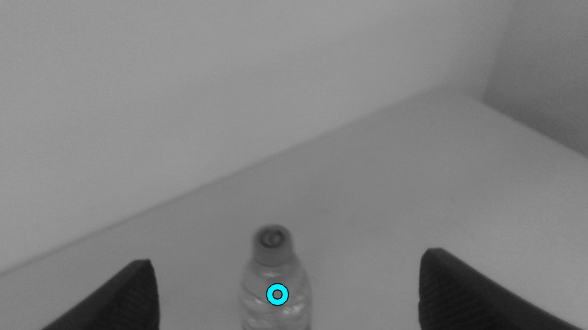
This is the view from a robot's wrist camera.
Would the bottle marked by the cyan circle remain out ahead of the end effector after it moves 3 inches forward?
Yes

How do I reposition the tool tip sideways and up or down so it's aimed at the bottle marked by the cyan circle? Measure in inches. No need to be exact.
Left by 0 inches; down by 5 inches

